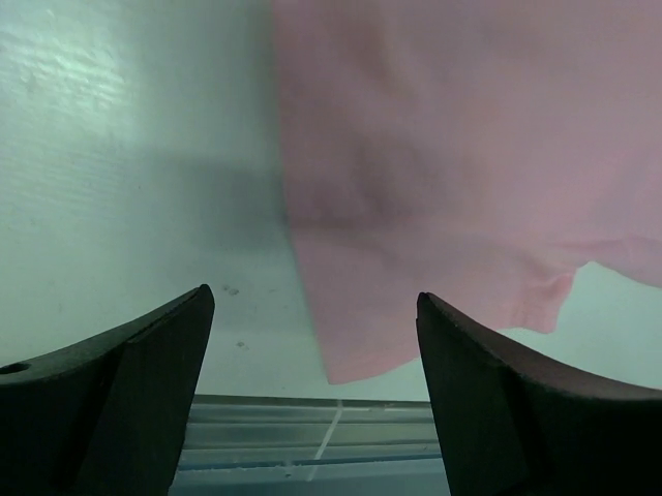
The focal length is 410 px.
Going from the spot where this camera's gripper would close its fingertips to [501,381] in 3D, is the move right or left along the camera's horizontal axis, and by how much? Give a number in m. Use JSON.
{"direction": "right", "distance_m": 0.038}

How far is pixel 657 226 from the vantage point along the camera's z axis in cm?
25.5

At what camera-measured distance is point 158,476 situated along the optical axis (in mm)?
105

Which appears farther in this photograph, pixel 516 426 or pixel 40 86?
pixel 40 86

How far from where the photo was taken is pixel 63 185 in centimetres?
15.8

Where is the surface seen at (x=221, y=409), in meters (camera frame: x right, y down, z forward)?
(-0.069, 0.102, 0.258)

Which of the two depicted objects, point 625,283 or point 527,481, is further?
point 625,283

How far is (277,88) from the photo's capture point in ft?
0.513

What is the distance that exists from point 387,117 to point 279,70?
4.9 cm

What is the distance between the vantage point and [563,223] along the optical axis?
0.234 m

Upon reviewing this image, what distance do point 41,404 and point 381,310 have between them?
0.193 metres

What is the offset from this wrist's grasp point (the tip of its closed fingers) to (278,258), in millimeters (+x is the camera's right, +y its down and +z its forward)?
(-19, -14, 53)

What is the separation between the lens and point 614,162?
0.217 metres

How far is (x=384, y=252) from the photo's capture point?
0.706 ft

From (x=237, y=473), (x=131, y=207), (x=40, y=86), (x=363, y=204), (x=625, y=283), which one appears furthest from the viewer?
(x=237, y=473)

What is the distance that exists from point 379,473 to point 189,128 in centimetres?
33.3

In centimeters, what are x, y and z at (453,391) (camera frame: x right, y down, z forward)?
(3.3, 3.7, 10.6)

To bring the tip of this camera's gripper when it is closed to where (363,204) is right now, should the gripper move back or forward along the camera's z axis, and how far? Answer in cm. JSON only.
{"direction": "forward", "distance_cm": 4.6}

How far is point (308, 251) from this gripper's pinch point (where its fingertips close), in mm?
57

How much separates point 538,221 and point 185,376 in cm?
20.2

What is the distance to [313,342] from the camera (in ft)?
0.797

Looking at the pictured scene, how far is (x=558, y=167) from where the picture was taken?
0.689 ft

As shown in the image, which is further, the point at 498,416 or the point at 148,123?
the point at 148,123

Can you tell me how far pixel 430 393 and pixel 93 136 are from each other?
0.499 ft

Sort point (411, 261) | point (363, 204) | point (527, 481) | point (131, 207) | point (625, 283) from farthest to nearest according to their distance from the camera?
point (625, 283) → point (411, 261) → point (363, 204) → point (131, 207) → point (527, 481)

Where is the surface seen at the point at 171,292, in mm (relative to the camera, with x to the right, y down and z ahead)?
(-78, 21, 199)

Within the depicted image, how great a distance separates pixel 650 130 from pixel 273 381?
0.834 ft
